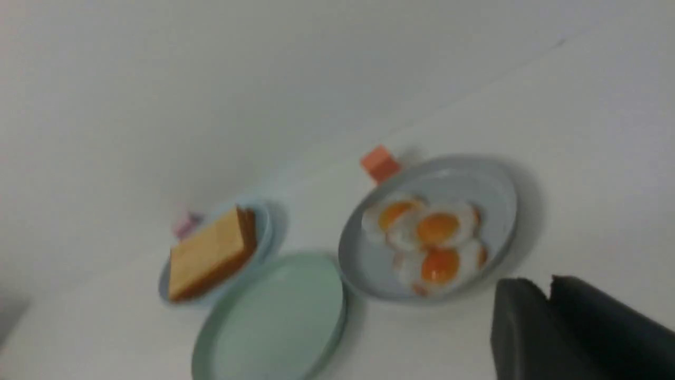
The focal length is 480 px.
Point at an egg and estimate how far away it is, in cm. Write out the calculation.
Pixel: (383, 215)
Endpoints: (365, 235), (410, 194)
Size in pixels = √((410 − 365)² + (235 − 194)²) = 61 px
True size ≈ 6.5 cm
Distance from the camera = focal length × true size / size in pixels = 480 × 6.5 / 61 = 51.1 cm
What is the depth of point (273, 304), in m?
0.52
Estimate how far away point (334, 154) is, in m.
0.67
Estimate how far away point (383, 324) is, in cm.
43.1
